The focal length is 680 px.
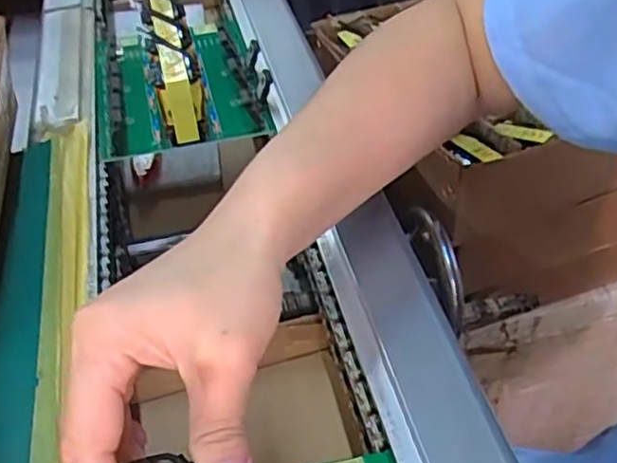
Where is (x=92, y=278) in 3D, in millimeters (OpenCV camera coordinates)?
(-121, 26, 373)

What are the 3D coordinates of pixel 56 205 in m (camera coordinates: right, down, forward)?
(-0.151, -0.015, 0.400)

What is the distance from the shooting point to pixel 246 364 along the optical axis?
0.229 meters

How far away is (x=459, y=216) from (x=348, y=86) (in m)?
0.192

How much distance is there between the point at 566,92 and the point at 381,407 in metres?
0.170

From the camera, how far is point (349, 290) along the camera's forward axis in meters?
0.366

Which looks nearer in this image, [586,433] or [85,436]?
[85,436]

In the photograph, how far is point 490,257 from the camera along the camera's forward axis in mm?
549

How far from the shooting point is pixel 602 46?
12.01 inches

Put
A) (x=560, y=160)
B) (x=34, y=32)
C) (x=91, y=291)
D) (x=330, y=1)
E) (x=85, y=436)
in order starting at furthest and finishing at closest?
(x=330, y=1), (x=34, y=32), (x=560, y=160), (x=91, y=291), (x=85, y=436)

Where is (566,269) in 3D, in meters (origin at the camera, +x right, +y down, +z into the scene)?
(0.232, 0.036, 0.635)

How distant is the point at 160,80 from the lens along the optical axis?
0.458 m

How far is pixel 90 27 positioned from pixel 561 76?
436mm

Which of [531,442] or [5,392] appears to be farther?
[531,442]

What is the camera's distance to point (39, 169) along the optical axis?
0.447m

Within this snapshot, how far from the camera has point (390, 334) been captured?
34.4 centimetres

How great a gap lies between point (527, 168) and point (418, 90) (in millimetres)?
171

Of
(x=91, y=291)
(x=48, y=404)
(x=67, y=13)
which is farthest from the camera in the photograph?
(x=67, y=13)

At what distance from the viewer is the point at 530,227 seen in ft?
1.786

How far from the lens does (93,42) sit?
1.939 ft

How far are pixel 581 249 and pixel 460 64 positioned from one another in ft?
1.021

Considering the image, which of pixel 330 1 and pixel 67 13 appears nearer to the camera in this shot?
pixel 67 13

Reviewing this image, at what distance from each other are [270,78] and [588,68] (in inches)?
9.10
